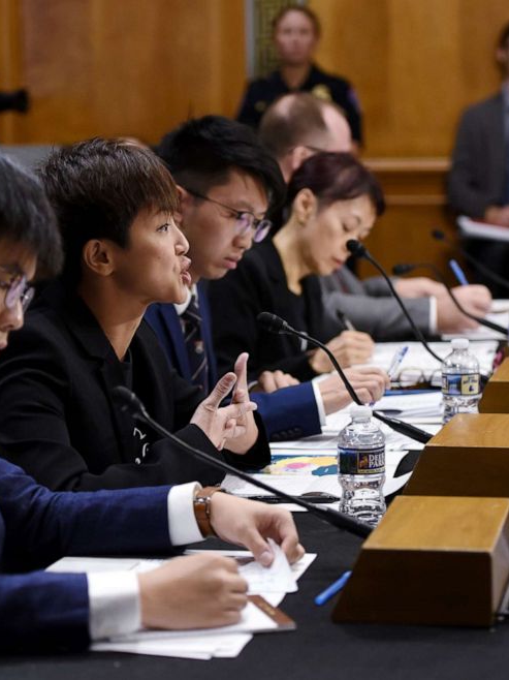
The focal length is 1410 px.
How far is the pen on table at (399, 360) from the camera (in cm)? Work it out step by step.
Edge pixels: (405, 345), (391, 379)
Real size ≈ 8.6 cm
Size in the image = √((405 − 391)² + (379 − 345)²) = 37 px
Distance from the camera = focal length × real size / size in the image = 1410 × 8.6 / 37 = 327.7 cm
